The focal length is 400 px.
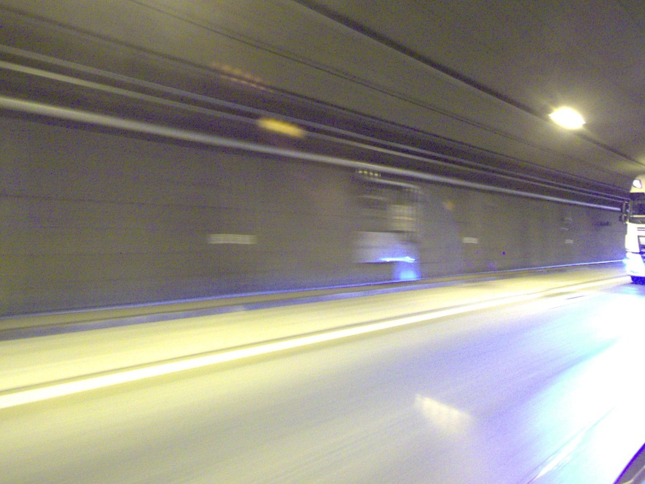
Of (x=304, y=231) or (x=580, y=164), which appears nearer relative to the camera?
(x=304, y=231)

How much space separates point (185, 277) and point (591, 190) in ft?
78.1

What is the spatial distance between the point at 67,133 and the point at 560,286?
13.4 m

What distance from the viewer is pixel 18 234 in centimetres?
696

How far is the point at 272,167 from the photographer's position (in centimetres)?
1014

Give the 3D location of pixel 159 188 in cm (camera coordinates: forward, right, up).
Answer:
(840, -334, 105)

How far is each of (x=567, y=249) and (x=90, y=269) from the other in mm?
22467

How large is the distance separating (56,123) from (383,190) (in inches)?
336

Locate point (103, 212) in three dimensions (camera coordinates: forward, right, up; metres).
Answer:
(7.77, -4.13, 0.53)

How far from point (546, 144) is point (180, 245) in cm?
1321

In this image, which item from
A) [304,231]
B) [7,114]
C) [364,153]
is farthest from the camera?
[364,153]

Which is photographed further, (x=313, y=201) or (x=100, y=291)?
(x=313, y=201)

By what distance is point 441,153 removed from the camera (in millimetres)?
13546

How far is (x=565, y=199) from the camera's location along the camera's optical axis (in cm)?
2090

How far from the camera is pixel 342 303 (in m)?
9.24

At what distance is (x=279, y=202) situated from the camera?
10235mm

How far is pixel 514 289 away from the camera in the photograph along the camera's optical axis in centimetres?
1173

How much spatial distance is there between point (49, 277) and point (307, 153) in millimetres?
6051

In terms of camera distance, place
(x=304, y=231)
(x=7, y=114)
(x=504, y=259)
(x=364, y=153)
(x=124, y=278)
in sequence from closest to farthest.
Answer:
1. (x=7, y=114)
2. (x=124, y=278)
3. (x=304, y=231)
4. (x=364, y=153)
5. (x=504, y=259)

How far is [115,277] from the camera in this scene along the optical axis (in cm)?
785

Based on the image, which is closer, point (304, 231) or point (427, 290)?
point (304, 231)

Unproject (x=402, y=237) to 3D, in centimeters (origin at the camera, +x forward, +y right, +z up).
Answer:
(1323, 266, 15)

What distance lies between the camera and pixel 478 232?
16.1 metres
